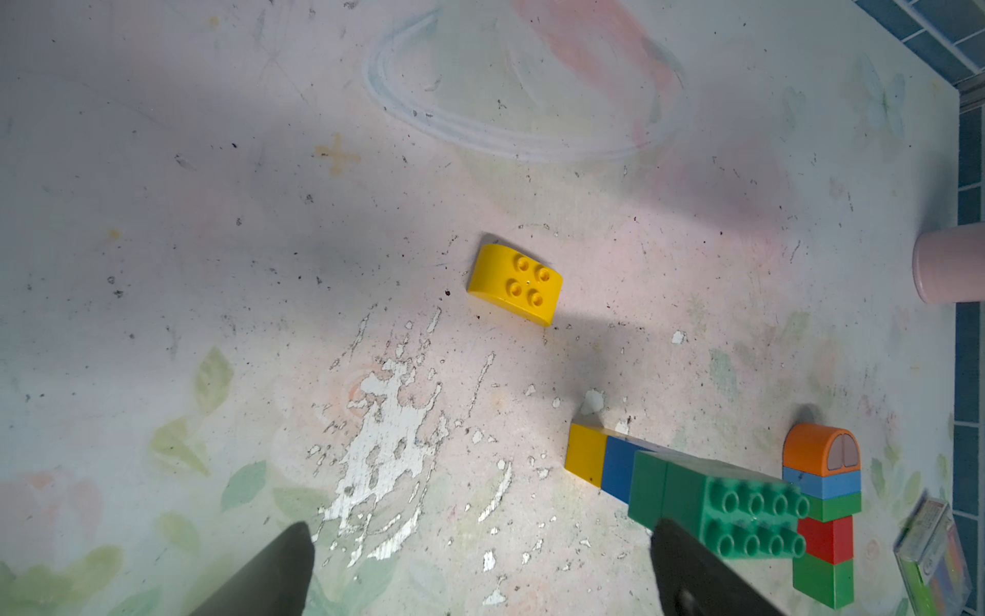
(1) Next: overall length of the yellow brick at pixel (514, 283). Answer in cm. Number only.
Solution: 6
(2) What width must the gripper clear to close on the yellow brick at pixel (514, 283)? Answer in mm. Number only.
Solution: 34
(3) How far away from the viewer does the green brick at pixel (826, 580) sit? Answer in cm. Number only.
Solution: 32
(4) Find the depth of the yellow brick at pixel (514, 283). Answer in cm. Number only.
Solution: 21
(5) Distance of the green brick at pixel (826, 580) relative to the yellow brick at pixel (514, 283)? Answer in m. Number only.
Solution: 0.40
